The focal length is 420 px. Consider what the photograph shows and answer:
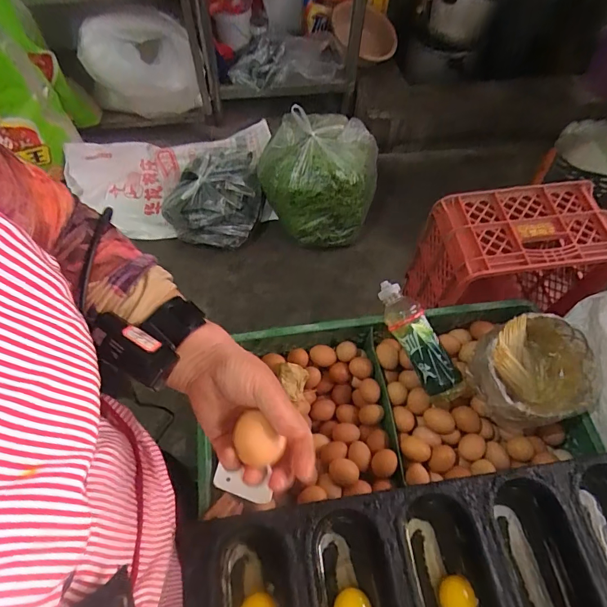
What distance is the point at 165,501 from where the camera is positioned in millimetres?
440

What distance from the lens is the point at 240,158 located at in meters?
1.38

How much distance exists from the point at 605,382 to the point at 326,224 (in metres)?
0.93

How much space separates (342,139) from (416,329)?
81.7 centimetres

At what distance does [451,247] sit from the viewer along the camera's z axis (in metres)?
0.79

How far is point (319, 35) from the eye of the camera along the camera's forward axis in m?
1.47

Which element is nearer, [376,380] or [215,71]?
[376,380]

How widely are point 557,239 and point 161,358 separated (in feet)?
2.45

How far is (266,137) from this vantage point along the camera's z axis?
5.307 feet

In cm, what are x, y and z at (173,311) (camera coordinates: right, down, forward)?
(-11.2, 0.7, 36.1)

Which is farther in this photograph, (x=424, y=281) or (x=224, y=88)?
(x=224, y=88)

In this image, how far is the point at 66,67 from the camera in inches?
55.15

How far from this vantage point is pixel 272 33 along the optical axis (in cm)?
153.5

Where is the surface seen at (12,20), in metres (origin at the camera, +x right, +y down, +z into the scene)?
(-0.799, -0.777, 1.148)

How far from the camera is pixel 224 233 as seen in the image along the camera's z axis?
1414 millimetres

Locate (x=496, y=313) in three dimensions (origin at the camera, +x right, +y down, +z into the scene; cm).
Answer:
(38.6, 2.1, 83.4)

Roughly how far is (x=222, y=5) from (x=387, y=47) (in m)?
0.62

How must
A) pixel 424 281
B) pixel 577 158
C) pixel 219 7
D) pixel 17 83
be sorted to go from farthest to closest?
pixel 577 158 > pixel 219 7 > pixel 17 83 > pixel 424 281

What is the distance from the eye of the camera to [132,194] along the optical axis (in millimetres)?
1574

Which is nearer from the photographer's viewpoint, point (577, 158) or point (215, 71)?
point (215, 71)

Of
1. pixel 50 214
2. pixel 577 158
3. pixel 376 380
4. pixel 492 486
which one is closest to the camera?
pixel 50 214

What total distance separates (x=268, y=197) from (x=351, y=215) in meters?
0.28

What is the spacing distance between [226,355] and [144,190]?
142.3 centimetres
